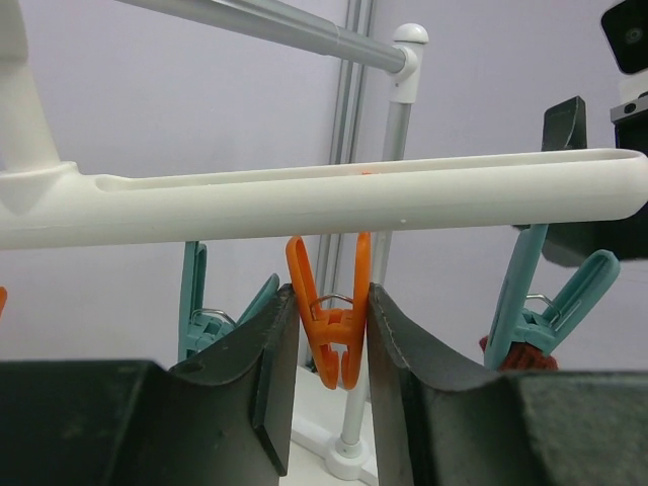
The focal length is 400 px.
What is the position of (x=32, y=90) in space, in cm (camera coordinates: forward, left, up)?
(11.6, 8.8, 4.6)

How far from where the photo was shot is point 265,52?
18.21 inches

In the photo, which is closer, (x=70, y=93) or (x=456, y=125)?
(x=70, y=93)

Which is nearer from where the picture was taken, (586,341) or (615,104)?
(615,104)

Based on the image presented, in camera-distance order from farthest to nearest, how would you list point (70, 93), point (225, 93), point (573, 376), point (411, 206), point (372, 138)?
1. point (372, 138)
2. point (225, 93)
3. point (70, 93)
4. point (411, 206)
5. point (573, 376)

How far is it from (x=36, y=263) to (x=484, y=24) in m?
0.56

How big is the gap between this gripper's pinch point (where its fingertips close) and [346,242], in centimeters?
53.1

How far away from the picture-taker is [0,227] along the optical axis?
11.9 centimetres

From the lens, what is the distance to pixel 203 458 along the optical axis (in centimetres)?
4.9

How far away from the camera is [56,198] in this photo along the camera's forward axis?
0.387 feet

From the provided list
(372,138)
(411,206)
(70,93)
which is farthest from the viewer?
(372,138)

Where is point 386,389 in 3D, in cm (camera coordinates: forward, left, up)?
(7.9, -1.1, -2.9)

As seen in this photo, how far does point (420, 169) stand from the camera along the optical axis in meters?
0.11

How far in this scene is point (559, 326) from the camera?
5.13 inches

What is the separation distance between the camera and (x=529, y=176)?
0.10m

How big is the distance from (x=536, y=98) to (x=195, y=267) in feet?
1.66

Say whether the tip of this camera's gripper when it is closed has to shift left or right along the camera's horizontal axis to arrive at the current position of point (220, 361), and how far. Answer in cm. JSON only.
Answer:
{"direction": "left", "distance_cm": 2.2}

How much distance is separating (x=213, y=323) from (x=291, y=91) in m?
0.44

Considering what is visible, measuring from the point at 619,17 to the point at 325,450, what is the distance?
535mm

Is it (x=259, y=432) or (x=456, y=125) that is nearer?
(x=259, y=432)

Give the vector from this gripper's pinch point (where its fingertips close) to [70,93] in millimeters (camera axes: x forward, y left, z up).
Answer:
(154, 202, 136)

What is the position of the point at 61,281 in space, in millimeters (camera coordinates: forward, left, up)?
(335, 229, -33)

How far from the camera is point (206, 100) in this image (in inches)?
16.18

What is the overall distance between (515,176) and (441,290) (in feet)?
1.73

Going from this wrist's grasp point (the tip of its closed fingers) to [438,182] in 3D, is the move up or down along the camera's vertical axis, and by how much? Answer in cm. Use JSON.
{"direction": "up", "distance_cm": 3.5}

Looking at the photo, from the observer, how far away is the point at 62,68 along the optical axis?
29.5 cm

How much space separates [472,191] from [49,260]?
34.7 centimetres
